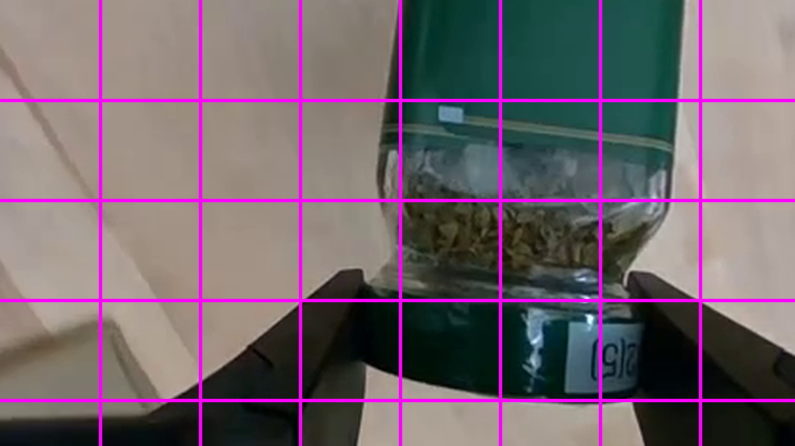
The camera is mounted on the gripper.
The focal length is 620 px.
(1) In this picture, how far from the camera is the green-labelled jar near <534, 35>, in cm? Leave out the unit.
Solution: 8.6
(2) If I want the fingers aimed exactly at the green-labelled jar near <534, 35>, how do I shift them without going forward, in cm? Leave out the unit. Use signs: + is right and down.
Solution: 0.2, -4.6
